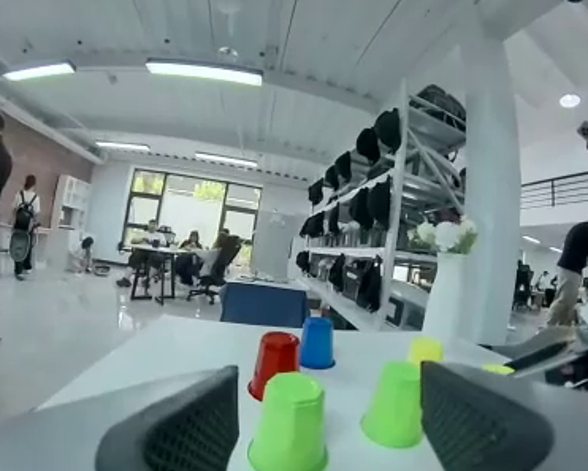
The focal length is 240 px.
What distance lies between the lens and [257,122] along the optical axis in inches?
146.21

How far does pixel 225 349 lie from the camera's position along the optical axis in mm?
403

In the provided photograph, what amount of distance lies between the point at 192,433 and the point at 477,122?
1.656m

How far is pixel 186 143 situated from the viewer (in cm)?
448.1

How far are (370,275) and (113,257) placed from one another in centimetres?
578.7

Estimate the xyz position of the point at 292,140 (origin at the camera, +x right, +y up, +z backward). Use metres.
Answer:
(-0.053, 1.702, -4.164)

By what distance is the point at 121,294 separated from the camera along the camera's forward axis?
3179mm

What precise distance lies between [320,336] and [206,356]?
19.3 centimetres

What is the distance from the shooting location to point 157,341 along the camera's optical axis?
0.388 m

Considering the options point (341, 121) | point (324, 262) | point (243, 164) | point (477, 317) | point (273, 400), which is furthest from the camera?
point (243, 164)

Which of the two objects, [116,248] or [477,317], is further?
[116,248]

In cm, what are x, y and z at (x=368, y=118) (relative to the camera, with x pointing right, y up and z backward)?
(98.5, 163.7, -302.3)

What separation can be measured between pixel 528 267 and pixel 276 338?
7.025 m

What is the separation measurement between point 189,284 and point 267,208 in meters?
2.200

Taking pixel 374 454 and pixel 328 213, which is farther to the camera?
pixel 328 213

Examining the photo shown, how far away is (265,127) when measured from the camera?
3825mm

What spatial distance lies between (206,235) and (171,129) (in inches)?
84.78

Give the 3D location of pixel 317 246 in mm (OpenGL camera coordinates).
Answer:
(272, -128, -2749)

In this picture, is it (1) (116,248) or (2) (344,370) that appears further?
(1) (116,248)

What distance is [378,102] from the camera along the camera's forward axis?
2.601 metres

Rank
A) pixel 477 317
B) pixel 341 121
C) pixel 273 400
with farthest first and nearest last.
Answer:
pixel 341 121
pixel 477 317
pixel 273 400

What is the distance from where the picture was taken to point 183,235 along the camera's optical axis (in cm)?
487.5

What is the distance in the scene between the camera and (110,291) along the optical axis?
3.173 meters
